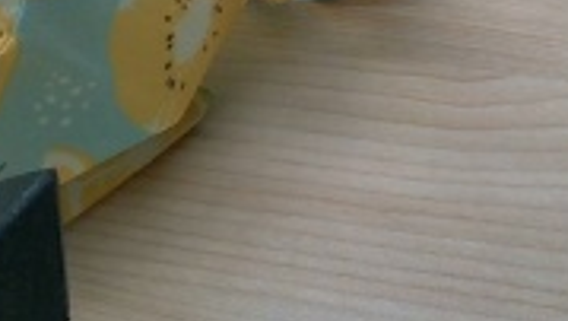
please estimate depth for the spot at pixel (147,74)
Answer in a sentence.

The spot at pixel (147,74) is at a depth of 6.7 inches.

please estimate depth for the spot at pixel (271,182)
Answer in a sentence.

The spot at pixel (271,182) is at a depth of 7.4 inches.

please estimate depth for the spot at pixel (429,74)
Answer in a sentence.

The spot at pixel (429,74) is at a depth of 8.0 inches.

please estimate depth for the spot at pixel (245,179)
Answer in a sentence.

The spot at pixel (245,179) is at a depth of 7.4 inches.

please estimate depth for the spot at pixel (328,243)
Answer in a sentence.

The spot at pixel (328,243) is at a depth of 6.8 inches.

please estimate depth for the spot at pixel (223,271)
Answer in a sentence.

The spot at pixel (223,271) is at a depth of 6.8 inches.

